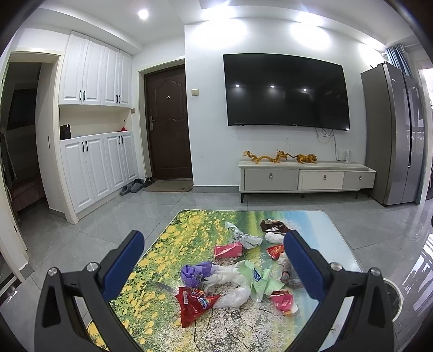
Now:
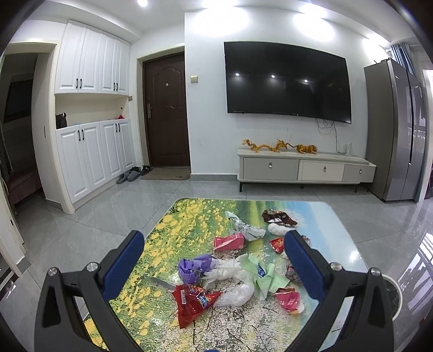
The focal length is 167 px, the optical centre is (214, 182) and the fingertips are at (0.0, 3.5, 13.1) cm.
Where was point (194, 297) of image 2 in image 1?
[195, 298]
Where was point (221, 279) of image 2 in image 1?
[220, 283]
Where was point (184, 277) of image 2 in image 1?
[186, 281]
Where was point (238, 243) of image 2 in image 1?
[236, 251]
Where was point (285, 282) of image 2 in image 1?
[280, 285]
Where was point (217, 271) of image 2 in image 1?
[216, 276]
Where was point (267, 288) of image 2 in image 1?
[263, 291]
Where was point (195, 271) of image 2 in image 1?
[196, 275]
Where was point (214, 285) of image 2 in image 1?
[214, 289]
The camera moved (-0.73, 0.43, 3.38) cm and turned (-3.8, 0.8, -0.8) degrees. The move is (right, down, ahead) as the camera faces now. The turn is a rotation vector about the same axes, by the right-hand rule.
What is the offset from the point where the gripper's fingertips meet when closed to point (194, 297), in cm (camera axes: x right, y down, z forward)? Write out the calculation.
In image 1: (195, 298)
Lens distortion: too large to triangulate
Depth by eye: about 21.8 cm
Right of the camera: about -3.1 cm
Down from the camera: about 18.3 cm
From the fingertips = (right, down, depth) - fingertips = (-3.1, 18.3, 21.8) - (0.0, 3.5, 13.1) = (-3.1, 14.8, 8.7) cm
Would the fingertips close on that exact spot? no
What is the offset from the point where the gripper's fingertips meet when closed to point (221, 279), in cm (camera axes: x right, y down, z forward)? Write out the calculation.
In image 1: (220, 283)
Lens distortion: too large to triangulate
Depth by eye: about 28.2 cm
Right of the camera: about 1.4 cm
Down from the camera: about 18.8 cm
From the fingertips = (right, down, depth) - fingertips = (1.4, 18.8, 28.2) - (0.0, 3.5, 13.1) = (1.4, 15.3, 15.1) cm
Would the fingertips close on that exact spot? no
